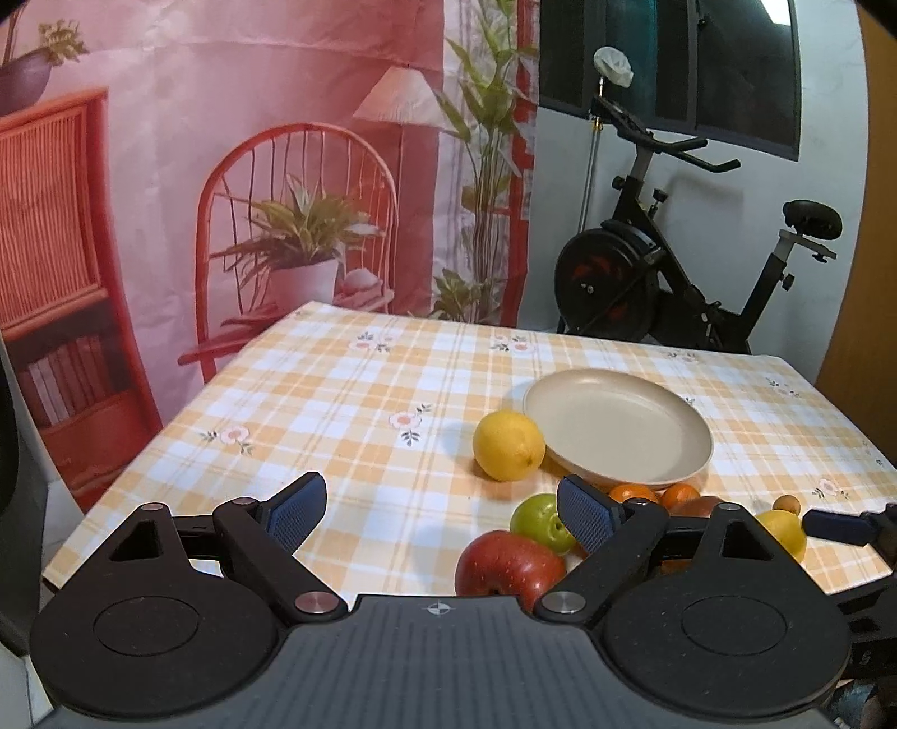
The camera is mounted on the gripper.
After mirroring the image horizontally, which of the two has the smaller x coordinate, the dark red apple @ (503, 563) or the small orange @ (683, 492)?

The small orange

If the two objects switched spots, which would shift left in the camera's view, the small orange @ (683, 492) or the dark red apple?

The small orange

In a top-to-bottom list of what's in the photo, would the lemon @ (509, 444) be placed ahead of the dark red apple?

Yes

